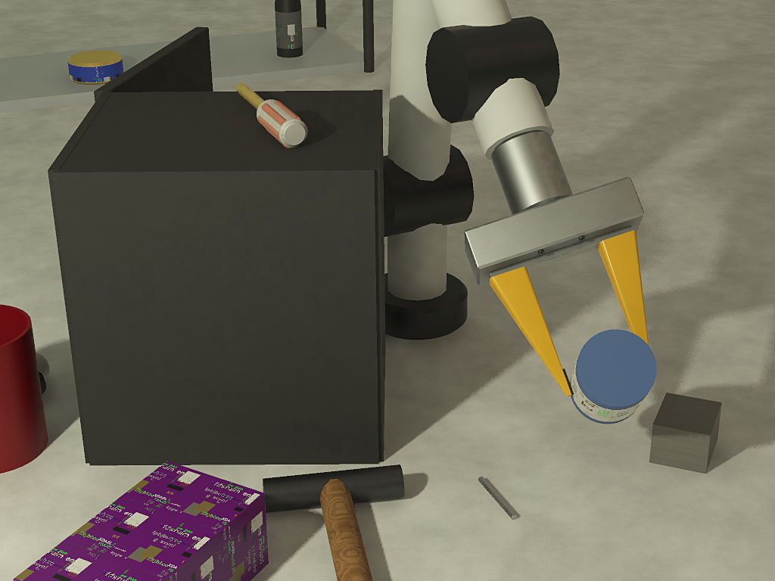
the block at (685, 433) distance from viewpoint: 106.2cm
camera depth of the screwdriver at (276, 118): 102.1cm
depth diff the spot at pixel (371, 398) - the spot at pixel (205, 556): 17.3cm
